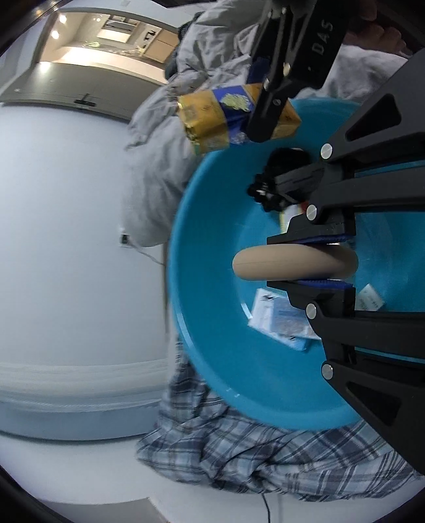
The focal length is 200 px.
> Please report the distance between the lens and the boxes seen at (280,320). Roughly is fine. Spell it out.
Twenty-one centimetres
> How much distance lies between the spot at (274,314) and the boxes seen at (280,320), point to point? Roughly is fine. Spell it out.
One centimetre
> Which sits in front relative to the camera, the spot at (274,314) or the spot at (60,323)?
The spot at (274,314)
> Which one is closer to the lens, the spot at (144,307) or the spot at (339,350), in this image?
The spot at (339,350)
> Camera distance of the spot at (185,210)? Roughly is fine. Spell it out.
Twenty-nine centimetres
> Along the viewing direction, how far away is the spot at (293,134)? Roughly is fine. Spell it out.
Thirteen centimetres
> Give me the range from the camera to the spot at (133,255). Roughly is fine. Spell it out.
One hundred twenty-nine centimetres
